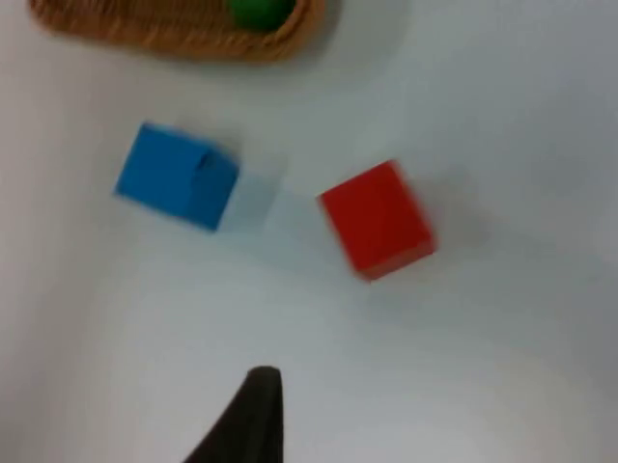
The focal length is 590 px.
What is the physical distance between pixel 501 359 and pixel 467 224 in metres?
0.081

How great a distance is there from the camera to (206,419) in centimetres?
36.8

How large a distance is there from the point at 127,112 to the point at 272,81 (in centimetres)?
10.8

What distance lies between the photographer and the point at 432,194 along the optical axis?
362 millimetres

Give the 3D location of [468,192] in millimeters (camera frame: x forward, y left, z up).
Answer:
(357, -97, 34)

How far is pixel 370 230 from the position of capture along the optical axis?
12.40 inches

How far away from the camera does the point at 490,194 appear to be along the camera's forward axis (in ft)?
1.163

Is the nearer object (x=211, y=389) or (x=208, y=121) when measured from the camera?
(x=211, y=389)

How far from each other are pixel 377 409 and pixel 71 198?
0.841ft

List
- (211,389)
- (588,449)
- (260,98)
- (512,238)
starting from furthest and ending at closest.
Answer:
(260,98) > (211,389) > (512,238) > (588,449)

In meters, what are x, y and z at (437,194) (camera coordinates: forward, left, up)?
(0.361, -0.080, 0.033)

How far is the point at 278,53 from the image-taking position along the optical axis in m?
0.341

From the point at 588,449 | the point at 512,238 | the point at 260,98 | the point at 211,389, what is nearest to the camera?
the point at 588,449

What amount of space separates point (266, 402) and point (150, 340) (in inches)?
12.09

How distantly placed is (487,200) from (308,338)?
0.137m

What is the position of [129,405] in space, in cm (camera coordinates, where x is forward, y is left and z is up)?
(38.1, 11.4, -10.1)

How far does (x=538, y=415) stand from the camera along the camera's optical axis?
325mm

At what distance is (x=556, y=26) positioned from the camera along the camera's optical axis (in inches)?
14.42

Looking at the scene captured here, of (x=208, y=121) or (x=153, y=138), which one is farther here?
(x=208, y=121)

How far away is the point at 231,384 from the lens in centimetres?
36.8

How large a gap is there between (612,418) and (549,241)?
0.330 ft

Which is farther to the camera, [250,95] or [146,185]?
[250,95]

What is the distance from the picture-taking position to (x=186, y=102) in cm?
41.5
